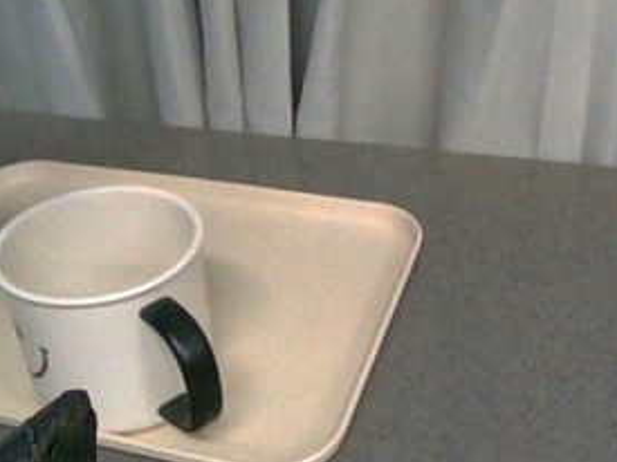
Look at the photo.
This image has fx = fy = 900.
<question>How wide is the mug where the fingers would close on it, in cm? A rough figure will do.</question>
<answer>8</answer>
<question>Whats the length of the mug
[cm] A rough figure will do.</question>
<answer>12</answer>
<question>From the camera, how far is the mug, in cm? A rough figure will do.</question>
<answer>45</answer>
